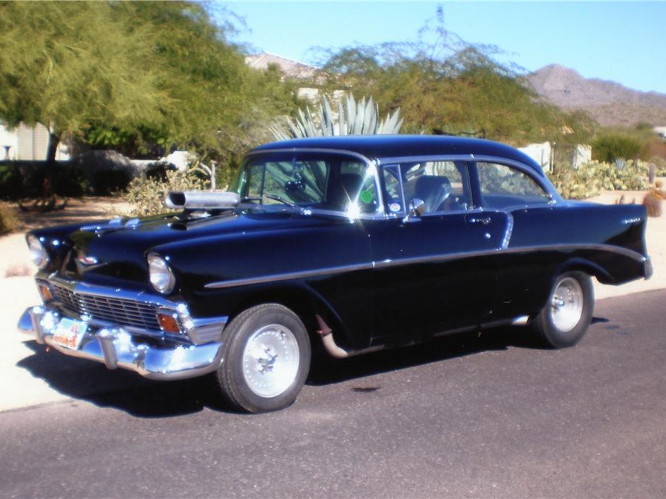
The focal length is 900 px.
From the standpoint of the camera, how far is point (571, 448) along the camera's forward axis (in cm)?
534

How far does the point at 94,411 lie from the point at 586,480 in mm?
3118

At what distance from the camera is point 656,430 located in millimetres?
5737

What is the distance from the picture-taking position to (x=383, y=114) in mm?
19655

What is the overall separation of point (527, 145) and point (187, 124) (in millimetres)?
11516

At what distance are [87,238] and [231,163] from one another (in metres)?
14.5

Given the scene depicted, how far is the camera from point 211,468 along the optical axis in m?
4.88

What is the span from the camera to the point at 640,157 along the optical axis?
1466 inches

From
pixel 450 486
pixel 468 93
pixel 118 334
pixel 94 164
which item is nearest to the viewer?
pixel 450 486

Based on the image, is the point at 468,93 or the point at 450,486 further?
the point at 468,93

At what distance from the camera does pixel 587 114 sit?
88.9 feet

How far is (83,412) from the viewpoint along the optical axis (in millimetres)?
5861

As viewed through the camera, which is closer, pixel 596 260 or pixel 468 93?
pixel 596 260

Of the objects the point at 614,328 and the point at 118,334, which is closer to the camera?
the point at 118,334

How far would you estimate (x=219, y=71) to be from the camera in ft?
64.5

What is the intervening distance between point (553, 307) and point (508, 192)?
1108mm

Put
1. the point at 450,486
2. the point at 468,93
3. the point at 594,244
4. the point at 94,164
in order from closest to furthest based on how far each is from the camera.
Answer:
the point at 450,486 → the point at 594,244 → the point at 468,93 → the point at 94,164

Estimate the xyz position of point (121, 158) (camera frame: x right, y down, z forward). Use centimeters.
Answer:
(-682, -293, 2891)

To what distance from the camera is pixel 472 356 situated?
7636 mm

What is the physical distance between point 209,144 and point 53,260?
1346cm

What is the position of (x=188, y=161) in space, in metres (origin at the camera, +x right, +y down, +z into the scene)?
(-3.51, -2.14, 21.83)

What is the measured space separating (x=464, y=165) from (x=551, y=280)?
1.25m

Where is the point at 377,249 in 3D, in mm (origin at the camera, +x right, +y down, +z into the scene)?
(307, -3, 6215)
